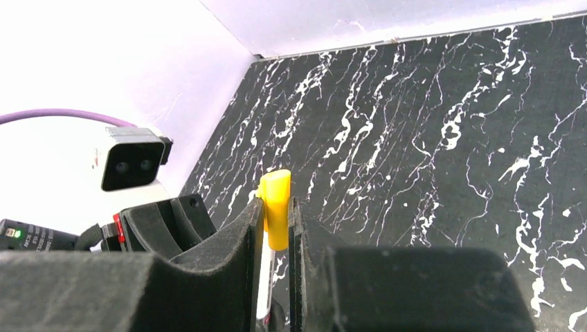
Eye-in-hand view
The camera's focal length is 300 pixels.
> Guess how far point <201, 191> is from the lens. Measure in centimetres. Answer in JSON.
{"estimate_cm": 67.7}
> Quick one: depth of point <111, 180>, in centimetres? Answer in JSON.
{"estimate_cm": 20.9}
> hey which is further back, point <43, 195> or point <324, 245>
Answer in JSON.
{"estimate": "point <43, 195>"}
> depth of point <192, 210>
Measure in centimetres. Answer in JSON.
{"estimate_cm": 22.9}
> Which of point <237, 231> and point <185, 200> is at the front, depth-wise? Answer in JSON.
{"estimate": "point <237, 231>"}
> How far do you reckon point <185, 200> is from point <237, 231>, in centimetres? Answer in JSON.
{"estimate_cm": 14.7}
> how far is it point <43, 195> to point <324, 245>
Measure in centimetres. Answer in JSON.
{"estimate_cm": 69.8}
